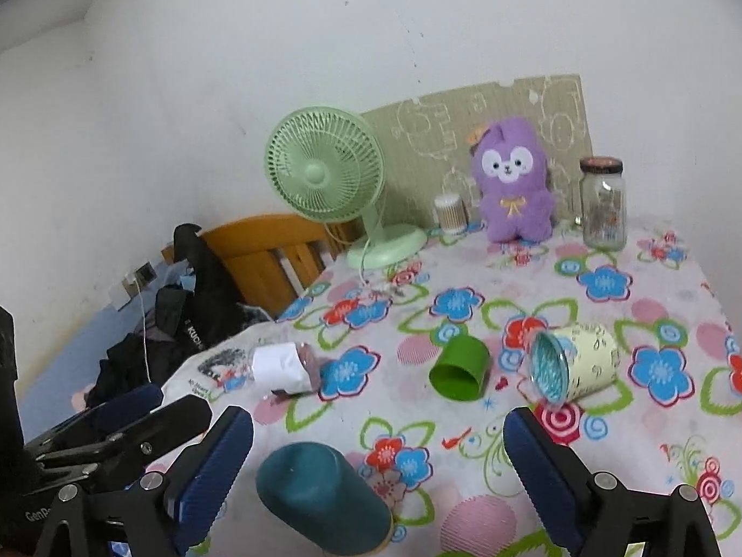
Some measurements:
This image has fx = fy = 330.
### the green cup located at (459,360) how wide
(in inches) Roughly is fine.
2 in

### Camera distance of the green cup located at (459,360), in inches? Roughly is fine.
12 in

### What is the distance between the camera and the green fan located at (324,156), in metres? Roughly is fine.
0.49 m

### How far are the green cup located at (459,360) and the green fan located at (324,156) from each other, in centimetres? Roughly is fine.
39 cm

